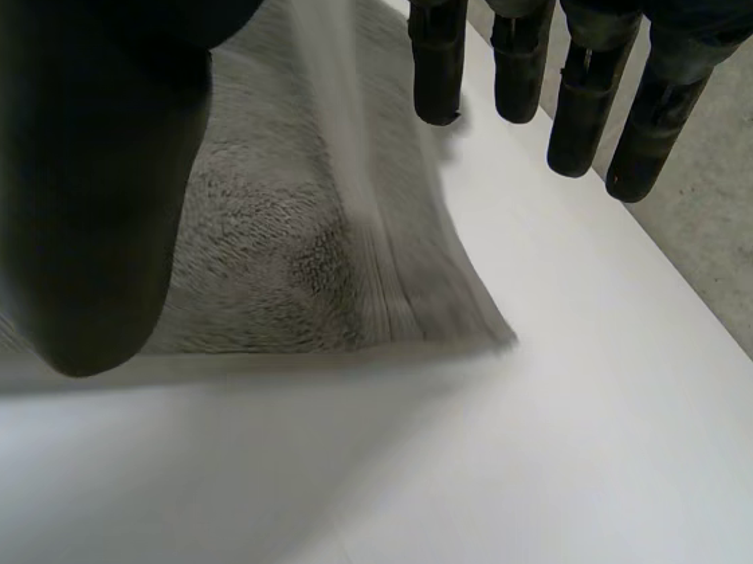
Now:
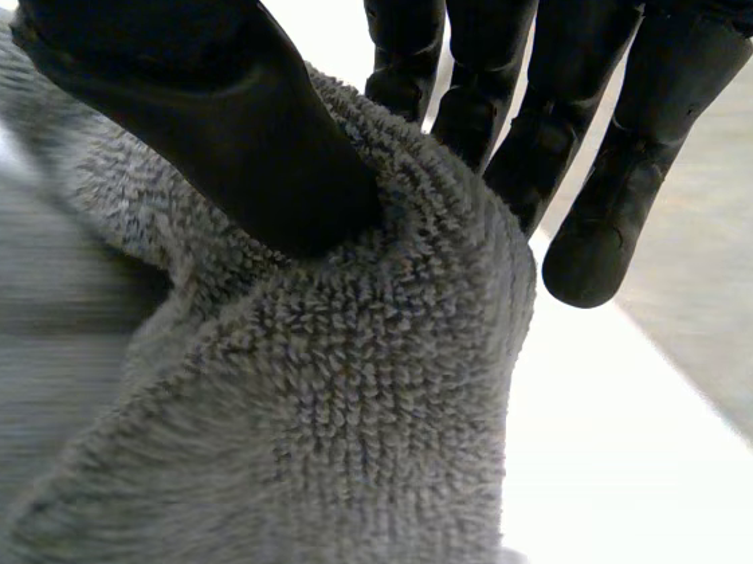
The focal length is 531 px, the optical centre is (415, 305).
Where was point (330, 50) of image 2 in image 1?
out of view
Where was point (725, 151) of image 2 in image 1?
out of view
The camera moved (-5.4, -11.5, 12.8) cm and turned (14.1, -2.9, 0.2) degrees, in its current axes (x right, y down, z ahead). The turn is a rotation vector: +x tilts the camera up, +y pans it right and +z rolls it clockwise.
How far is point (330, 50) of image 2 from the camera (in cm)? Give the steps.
Same point in image 1: out of view, so can't triangulate
Depth by eye ≈ 66.1 cm
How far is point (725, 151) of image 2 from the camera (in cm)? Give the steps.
Same point in image 1: out of view, so can't triangulate
Depth by eye ≈ 53.4 cm
